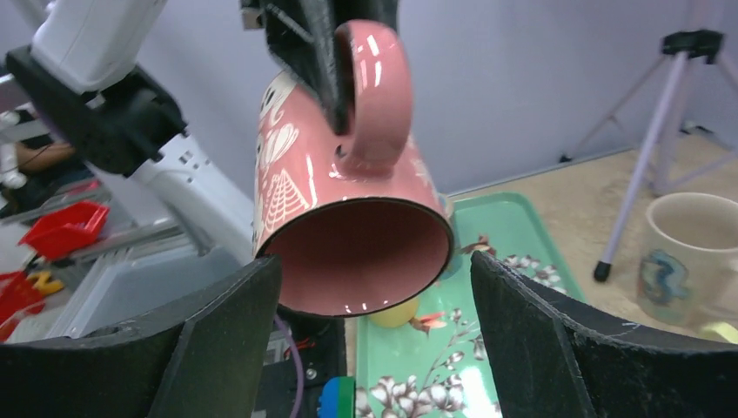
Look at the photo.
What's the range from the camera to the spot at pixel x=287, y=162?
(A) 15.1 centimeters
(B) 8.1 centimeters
A
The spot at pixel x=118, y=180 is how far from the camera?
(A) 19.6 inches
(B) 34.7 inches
B
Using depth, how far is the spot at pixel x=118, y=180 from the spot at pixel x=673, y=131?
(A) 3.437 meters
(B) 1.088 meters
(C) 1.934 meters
B
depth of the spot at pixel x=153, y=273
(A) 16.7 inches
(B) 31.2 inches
B
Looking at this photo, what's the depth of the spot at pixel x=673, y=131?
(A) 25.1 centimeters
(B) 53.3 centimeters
B
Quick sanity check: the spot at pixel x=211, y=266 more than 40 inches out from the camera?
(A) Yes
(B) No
B
